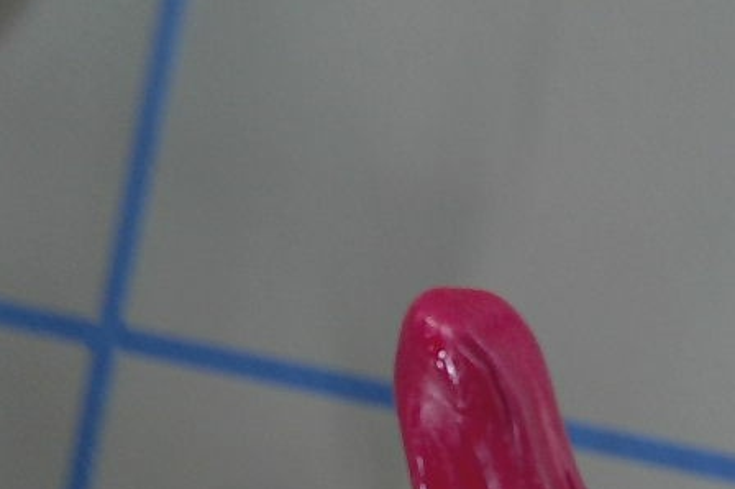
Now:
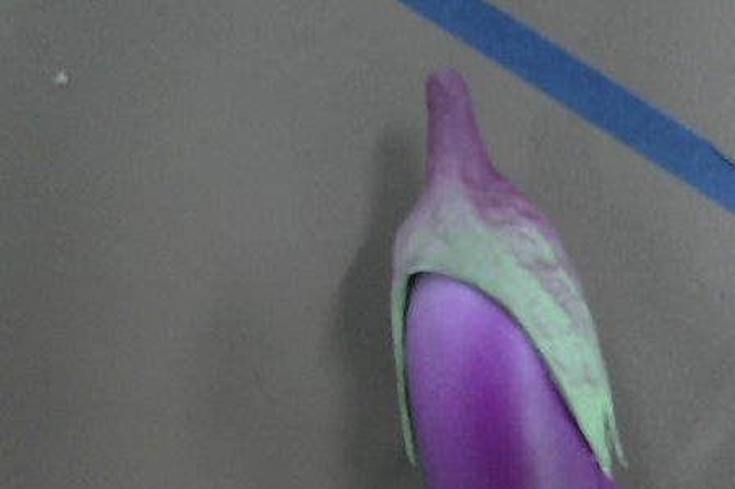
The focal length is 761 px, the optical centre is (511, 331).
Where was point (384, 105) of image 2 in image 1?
out of view
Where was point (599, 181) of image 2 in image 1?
out of view
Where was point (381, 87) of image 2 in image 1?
out of view
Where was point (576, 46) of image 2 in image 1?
out of view
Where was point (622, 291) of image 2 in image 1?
out of view
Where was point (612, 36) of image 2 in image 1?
out of view
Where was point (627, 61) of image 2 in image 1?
out of view
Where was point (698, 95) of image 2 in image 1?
out of view
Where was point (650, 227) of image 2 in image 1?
out of view
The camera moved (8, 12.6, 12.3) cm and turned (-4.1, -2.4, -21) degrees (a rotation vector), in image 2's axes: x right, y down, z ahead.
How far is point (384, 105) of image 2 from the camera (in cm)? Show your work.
Same point in image 1: out of view, so can't triangulate
Depth by eye ~ 16.6 cm
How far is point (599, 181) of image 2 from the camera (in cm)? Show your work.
Same point in image 1: out of view, so can't triangulate
Depth by eye ~ 16.4 cm
